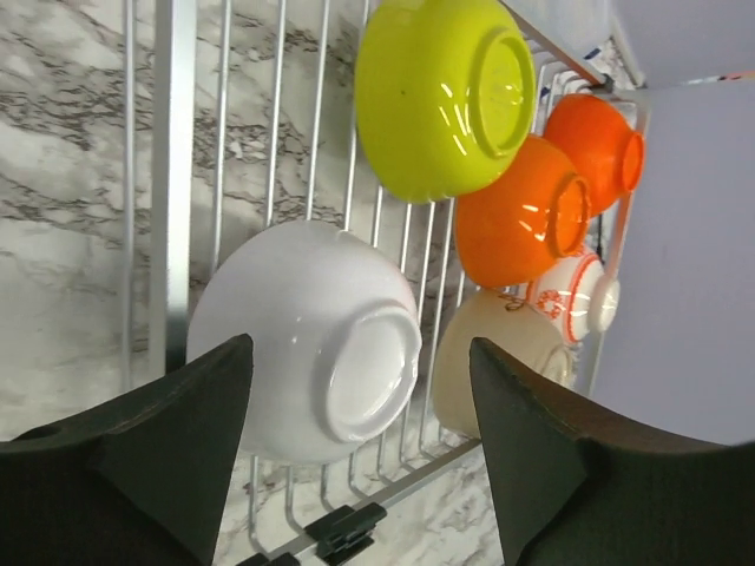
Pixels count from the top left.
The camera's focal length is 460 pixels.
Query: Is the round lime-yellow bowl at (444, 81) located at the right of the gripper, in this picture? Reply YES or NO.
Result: YES
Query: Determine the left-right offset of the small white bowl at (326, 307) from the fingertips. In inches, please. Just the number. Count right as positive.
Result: -0.5
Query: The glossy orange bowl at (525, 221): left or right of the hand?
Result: right
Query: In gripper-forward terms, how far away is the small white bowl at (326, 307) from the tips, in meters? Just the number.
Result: 0.023
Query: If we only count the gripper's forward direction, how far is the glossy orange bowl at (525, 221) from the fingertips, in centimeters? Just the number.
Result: 13.7
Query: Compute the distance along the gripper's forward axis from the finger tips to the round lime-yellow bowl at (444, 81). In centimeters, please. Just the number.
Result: 12.0
